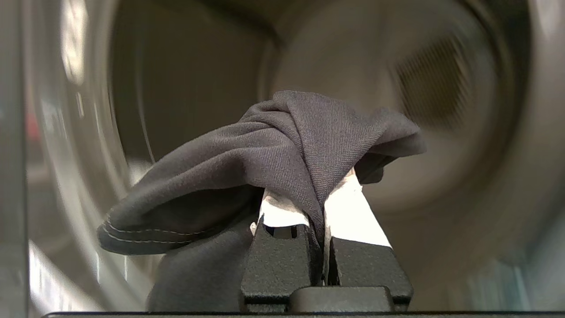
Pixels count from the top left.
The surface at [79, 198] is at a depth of 35.4 cm.
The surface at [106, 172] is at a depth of 34.3 cm.
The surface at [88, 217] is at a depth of 35.3 cm.
